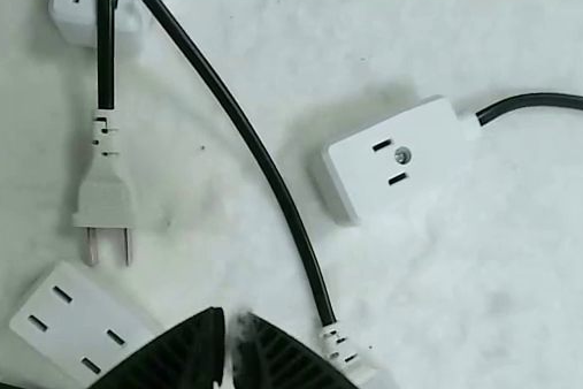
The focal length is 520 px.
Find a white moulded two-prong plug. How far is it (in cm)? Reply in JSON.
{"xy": [106, 201], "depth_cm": 17.2}
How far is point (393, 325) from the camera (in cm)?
19.0
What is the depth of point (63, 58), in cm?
18.3
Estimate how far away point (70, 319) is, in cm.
16.5
